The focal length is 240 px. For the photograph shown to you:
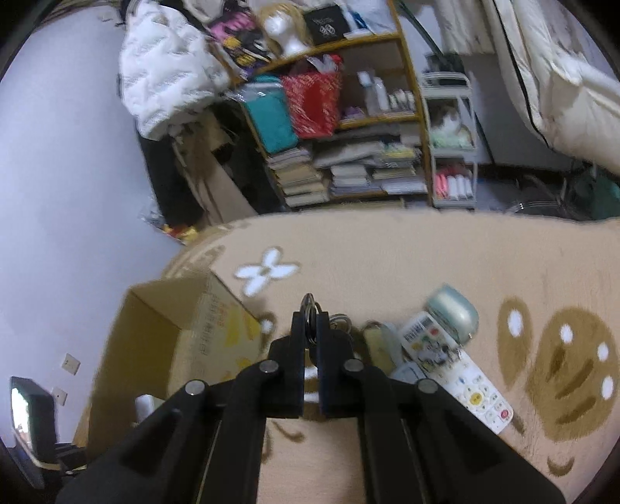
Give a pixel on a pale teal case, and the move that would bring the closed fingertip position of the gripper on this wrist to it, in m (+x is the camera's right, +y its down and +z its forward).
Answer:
[453, 310], offset (0.122, 0.009, 0.045)

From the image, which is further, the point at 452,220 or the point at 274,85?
the point at 274,85

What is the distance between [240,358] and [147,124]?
0.79 metres

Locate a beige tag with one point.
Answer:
[374,341]

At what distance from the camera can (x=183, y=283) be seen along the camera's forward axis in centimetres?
21.9

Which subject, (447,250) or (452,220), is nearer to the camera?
(447,250)

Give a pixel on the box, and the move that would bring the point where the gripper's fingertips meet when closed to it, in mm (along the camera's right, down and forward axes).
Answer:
[163, 349], offset (-200, 88, 134)

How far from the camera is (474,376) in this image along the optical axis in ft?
0.51

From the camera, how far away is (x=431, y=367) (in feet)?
0.57

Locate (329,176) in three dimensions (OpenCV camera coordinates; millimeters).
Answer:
(90, -366, 1034)

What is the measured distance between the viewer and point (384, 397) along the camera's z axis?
60 millimetres

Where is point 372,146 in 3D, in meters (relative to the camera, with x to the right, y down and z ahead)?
(0.257, -0.459, 0.891)

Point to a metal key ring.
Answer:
(310, 304)

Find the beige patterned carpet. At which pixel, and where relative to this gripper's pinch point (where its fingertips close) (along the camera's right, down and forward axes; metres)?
(426, 252), offset (0.151, -0.043, 0.157)

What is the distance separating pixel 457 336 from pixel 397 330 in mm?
68

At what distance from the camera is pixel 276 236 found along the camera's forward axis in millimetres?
419

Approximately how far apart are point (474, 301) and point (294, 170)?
919 millimetres

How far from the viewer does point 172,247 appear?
46.89 inches

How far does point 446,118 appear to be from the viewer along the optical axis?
0.69m

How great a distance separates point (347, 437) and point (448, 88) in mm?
941

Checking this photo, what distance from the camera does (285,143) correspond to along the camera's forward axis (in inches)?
35.03

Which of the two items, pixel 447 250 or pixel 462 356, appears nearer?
pixel 462 356
